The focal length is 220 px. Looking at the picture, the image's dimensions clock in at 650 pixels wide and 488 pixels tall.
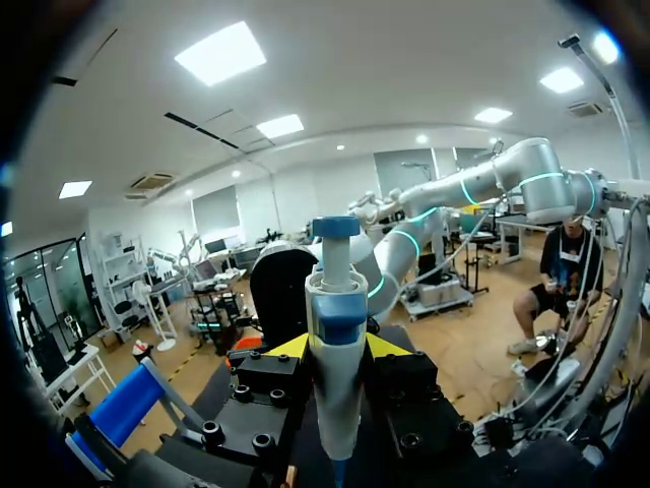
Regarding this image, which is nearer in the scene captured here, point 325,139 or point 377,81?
point 377,81

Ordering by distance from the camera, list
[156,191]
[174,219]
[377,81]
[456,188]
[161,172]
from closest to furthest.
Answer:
[456,188]
[377,81]
[161,172]
[156,191]
[174,219]

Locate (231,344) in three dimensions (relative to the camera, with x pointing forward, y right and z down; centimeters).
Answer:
(208.9, -117.9, 101.5)

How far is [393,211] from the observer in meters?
1.687

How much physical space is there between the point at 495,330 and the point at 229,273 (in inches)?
110.85

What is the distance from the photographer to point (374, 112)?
2718mm

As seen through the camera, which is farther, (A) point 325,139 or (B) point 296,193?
(B) point 296,193

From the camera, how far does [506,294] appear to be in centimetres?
197.1

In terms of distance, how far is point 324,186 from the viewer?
16.845ft

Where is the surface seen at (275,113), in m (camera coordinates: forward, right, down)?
(2.257, -0.762, -1.804)

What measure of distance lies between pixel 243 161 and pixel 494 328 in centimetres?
444.1

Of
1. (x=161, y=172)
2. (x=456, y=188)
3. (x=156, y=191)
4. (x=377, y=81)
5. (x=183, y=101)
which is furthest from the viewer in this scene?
(x=156, y=191)

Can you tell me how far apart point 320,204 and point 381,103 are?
309.8 centimetres

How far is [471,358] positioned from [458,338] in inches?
12.01

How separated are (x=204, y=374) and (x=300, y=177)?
4.702 meters

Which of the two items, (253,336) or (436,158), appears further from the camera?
(436,158)

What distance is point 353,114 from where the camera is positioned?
272.0 centimetres

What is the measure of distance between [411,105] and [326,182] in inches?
117.87

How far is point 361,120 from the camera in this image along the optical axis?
2.985 meters

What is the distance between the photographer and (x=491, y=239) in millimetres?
1942

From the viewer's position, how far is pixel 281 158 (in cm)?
408.0

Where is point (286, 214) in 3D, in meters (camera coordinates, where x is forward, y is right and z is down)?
(5.265, -1.214, -1.014)

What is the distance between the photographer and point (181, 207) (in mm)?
4985
